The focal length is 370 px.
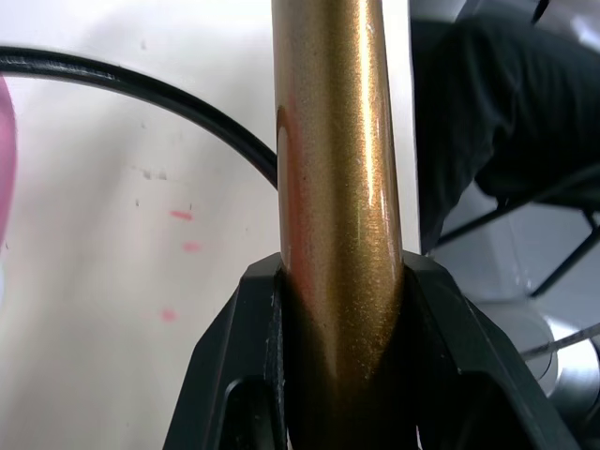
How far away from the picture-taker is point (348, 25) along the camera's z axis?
76 mm

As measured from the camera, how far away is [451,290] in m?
0.069

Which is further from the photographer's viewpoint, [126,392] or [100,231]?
[100,231]

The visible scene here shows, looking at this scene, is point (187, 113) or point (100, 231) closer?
point (187, 113)

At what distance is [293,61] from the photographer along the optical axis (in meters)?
0.077

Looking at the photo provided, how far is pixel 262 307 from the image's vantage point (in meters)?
0.067

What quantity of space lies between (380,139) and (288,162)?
1.9cm

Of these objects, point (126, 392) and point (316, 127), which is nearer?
point (316, 127)

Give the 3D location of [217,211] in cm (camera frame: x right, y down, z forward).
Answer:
(-4.2, -0.8, 18.4)

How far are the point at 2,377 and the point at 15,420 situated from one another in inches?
0.63

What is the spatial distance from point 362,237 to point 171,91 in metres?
0.096

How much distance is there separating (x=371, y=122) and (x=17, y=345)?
5.72 inches

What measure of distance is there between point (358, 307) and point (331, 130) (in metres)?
0.034

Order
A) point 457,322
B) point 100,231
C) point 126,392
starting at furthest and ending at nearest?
point 100,231, point 126,392, point 457,322

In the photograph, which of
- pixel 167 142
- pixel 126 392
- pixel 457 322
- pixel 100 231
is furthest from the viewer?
pixel 167 142

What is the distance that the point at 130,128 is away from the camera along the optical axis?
0.203 meters

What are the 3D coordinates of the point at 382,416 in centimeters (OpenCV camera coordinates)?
(1.4, 3.4, 6.6)

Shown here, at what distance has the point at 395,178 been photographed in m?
0.078

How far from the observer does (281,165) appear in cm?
7.9

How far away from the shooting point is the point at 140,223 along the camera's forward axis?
171mm

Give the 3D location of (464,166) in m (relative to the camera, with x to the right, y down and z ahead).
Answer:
(0.291, -0.109, 0.661)

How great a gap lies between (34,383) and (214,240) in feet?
0.279

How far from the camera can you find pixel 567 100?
0.594m
